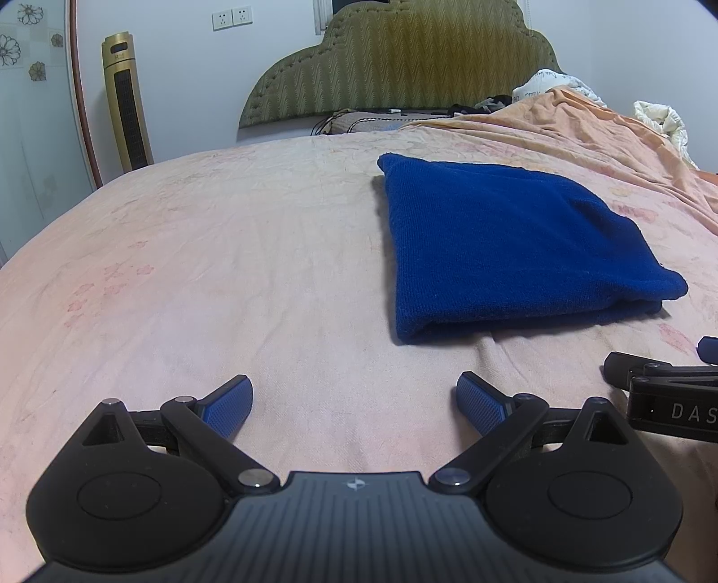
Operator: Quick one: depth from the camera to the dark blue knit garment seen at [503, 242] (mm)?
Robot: 202 mm
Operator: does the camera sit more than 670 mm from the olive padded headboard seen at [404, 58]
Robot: Yes
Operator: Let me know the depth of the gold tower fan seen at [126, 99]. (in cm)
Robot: 84.6 cm
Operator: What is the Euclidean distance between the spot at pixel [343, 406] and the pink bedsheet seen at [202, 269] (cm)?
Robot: 16.8 cm
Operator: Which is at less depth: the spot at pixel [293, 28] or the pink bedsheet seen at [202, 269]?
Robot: The pink bedsheet seen at [202, 269]
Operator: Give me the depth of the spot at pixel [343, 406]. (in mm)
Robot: 142 mm
